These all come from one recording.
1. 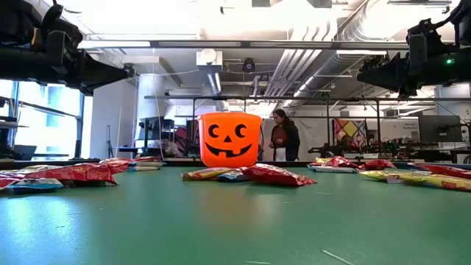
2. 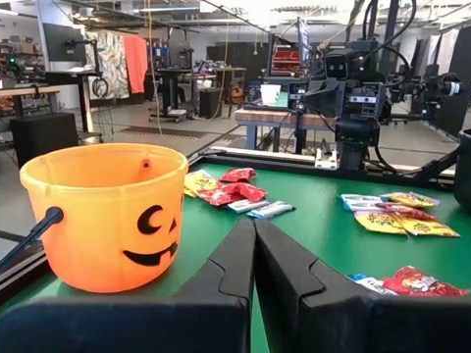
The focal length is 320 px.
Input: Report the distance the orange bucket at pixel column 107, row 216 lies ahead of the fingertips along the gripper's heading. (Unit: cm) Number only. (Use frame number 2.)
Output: 16.3
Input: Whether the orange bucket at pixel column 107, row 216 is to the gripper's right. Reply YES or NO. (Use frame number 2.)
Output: NO
